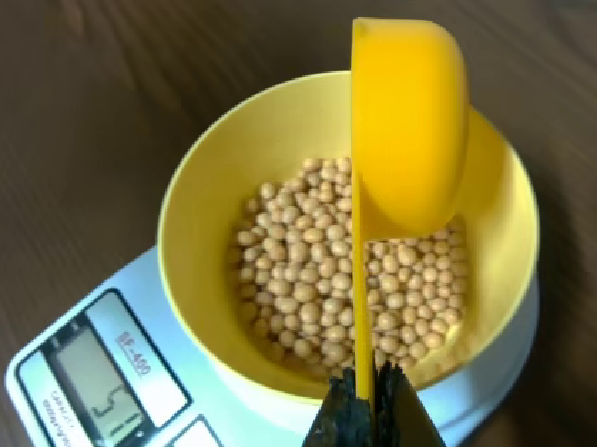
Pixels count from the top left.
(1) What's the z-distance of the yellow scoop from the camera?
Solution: 0.109 meters
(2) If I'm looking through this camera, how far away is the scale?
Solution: 0.179 meters
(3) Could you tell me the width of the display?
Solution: 0.019 meters
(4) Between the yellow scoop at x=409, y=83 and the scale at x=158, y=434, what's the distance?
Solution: 0.159 meters
